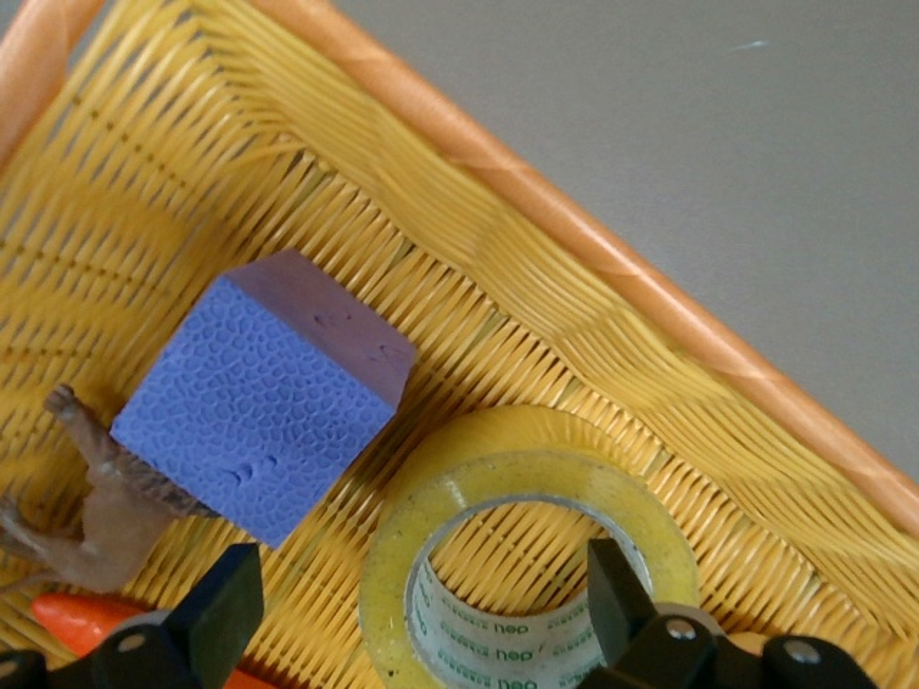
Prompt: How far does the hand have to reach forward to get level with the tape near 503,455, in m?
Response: 0.011 meters

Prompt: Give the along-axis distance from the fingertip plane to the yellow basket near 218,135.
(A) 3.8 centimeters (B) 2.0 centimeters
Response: A

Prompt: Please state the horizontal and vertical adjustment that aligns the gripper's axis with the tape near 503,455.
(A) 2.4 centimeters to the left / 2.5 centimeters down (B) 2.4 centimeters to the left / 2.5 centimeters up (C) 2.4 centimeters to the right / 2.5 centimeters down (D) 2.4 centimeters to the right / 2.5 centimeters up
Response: D

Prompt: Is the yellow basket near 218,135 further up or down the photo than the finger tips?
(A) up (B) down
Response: A

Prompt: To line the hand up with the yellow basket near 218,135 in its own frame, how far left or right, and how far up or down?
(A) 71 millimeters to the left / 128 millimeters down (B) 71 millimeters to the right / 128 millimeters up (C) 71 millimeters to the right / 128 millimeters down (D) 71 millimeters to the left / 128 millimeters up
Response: D

